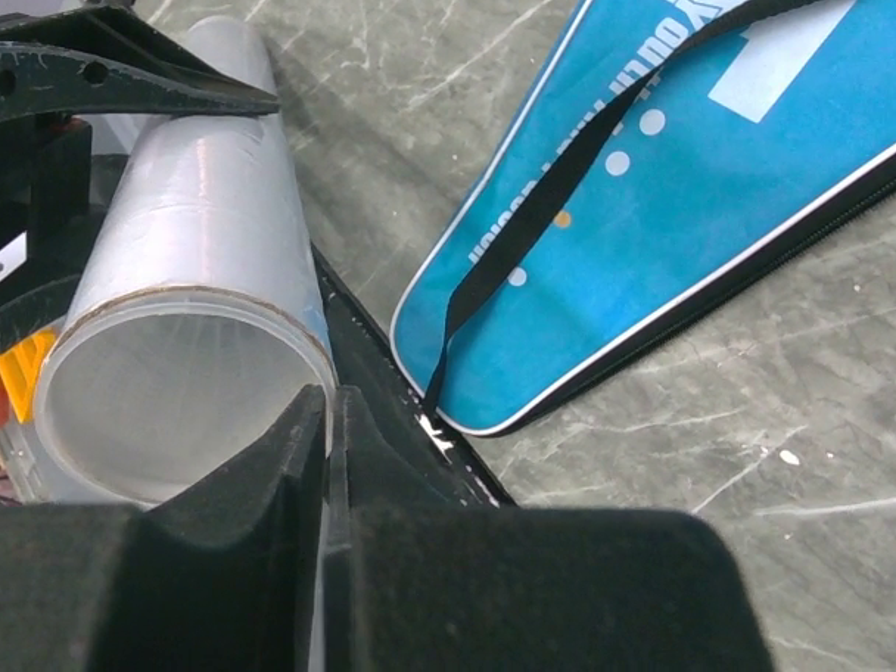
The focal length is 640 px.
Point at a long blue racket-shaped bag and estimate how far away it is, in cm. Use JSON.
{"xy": [747, 100], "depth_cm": 28.0}
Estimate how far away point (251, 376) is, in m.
0.162
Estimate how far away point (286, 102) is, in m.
0.471
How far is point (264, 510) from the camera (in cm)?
7.4
